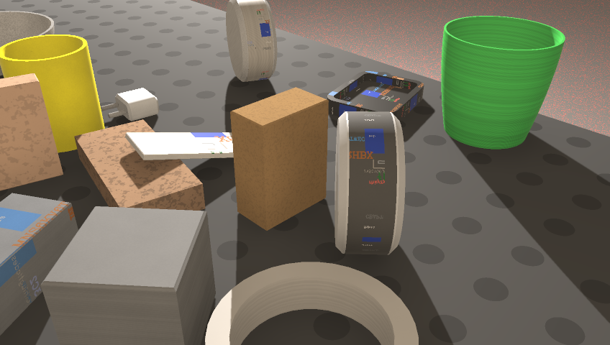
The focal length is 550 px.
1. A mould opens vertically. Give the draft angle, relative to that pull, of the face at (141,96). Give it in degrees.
88
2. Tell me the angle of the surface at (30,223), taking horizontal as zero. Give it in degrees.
0
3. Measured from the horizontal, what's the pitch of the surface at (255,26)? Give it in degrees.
57
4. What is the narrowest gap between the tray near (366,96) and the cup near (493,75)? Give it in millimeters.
32
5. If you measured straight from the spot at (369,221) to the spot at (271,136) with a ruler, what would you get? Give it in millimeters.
80
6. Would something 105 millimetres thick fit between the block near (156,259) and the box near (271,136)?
no
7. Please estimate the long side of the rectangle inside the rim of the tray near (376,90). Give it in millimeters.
75
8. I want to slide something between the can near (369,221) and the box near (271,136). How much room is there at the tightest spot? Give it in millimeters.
9
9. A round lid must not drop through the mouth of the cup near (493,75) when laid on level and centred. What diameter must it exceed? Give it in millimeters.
89
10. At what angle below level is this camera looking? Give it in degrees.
31
